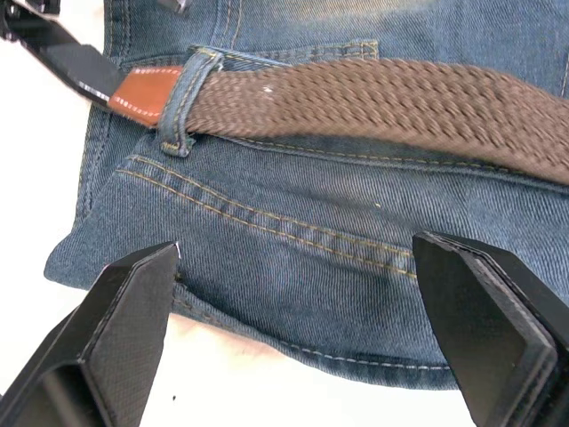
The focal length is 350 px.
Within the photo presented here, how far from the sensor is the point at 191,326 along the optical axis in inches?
5.22

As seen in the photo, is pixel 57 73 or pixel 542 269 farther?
pixel 57 73

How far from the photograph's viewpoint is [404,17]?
0.147 meters

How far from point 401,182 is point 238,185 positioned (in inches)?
2.26

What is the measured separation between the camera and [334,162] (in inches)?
4.92

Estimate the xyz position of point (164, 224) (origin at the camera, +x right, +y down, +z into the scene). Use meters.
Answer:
(-0.044, 0.005, 0.128)

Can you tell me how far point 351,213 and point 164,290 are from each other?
6.3 centimetres

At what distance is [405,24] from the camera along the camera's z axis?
0.146 m

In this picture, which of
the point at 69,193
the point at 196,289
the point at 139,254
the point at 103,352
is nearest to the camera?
the point at 103,352

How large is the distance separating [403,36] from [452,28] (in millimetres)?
19

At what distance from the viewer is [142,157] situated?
0.465 feet

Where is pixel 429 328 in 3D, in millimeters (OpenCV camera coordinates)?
(42, 35, 101)

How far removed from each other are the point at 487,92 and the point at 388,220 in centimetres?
4.7

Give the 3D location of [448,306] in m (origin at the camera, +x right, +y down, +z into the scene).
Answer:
(0.037, 0.022, 0.079)

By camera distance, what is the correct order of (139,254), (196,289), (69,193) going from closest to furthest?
(139,254) → (196,289) → (69,193)

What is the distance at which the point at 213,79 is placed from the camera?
140 millimetres

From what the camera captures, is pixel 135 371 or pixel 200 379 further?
pixel 200 379

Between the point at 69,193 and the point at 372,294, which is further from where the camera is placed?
the point at 69,193

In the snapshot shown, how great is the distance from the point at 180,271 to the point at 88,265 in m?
0.031

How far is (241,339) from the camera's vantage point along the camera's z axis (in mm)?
128

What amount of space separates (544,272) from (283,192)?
0.273ft

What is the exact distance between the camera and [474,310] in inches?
2.70

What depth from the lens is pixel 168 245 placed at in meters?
0.097
